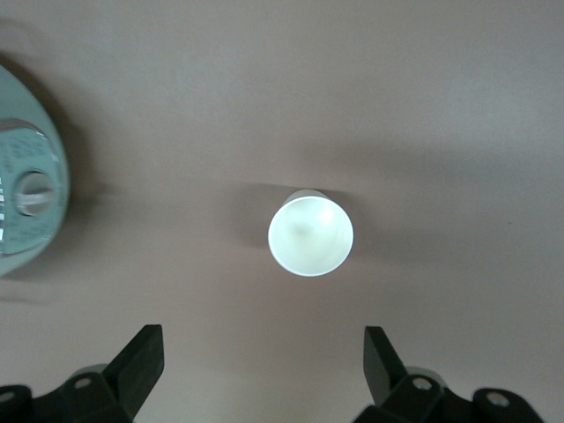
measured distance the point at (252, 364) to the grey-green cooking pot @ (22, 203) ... 32.0cm
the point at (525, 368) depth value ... 44.4cm
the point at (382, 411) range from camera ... 8.9cm
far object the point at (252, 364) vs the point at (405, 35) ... the point at (252, 364)
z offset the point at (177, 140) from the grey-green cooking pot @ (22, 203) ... 8.1cm
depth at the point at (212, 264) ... 41.3cm
